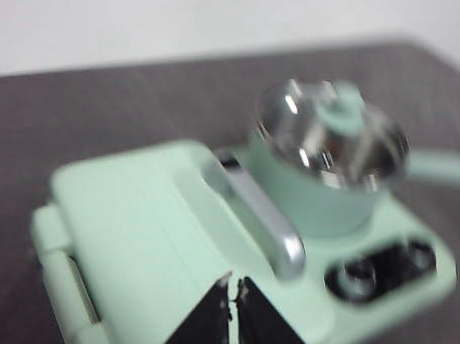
Prompt: How far do the arm's fingertips sit from the lid at 348,133? Reply in plain English.
Response: Straight-line range from the fingertips to the lid at 348,133: 34.0 cm.

